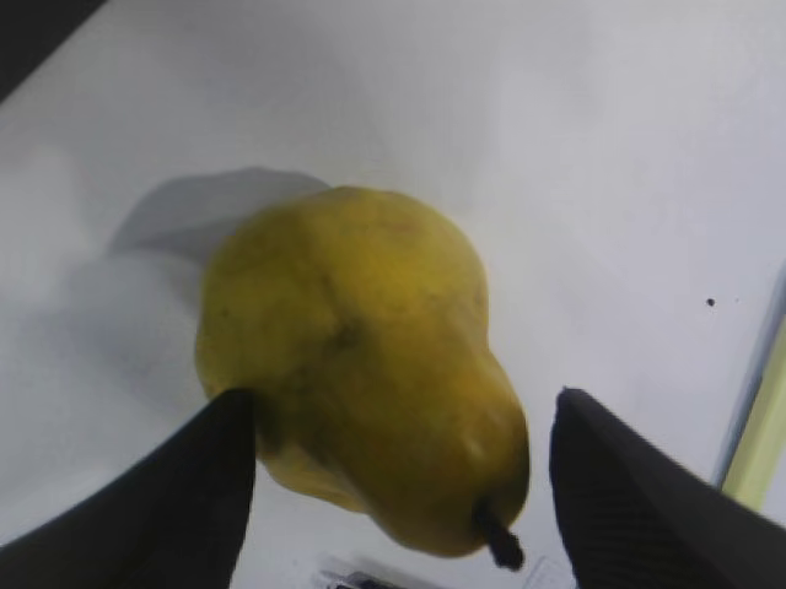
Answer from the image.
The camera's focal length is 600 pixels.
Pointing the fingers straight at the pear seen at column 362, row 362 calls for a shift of 0 inches to the left and 1 inch up.
